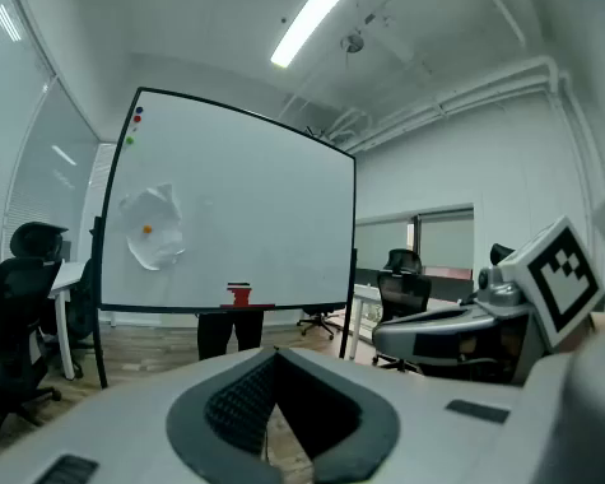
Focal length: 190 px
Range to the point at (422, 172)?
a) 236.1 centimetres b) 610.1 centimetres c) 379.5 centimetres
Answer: a
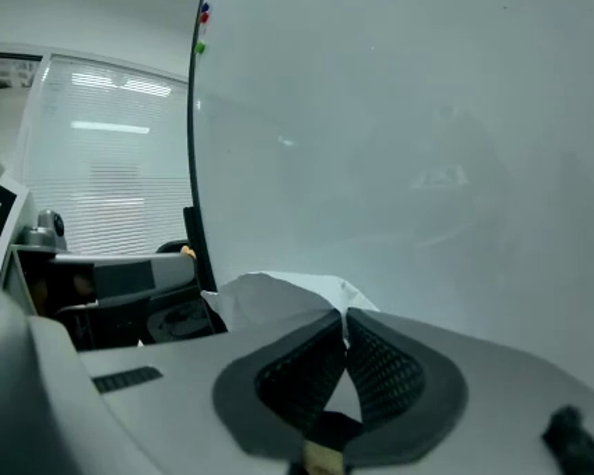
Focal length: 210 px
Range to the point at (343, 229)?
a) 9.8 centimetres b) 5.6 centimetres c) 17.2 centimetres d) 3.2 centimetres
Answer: c
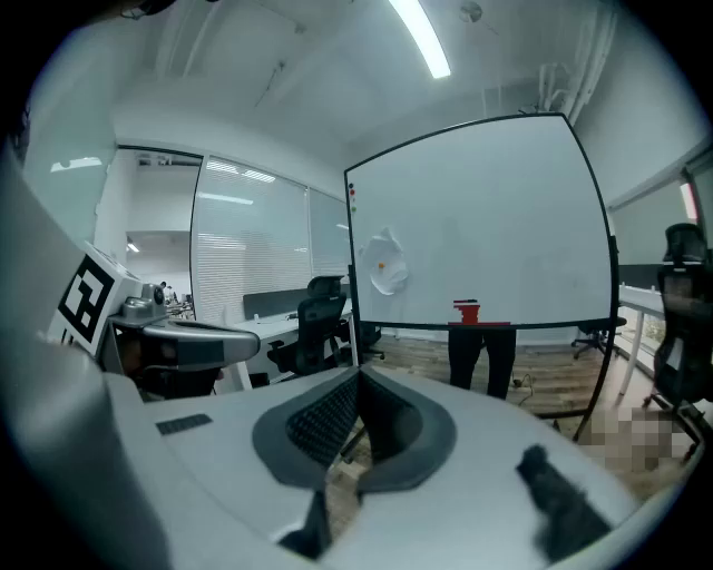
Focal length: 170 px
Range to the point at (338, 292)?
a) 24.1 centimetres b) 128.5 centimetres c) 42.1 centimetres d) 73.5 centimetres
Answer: b
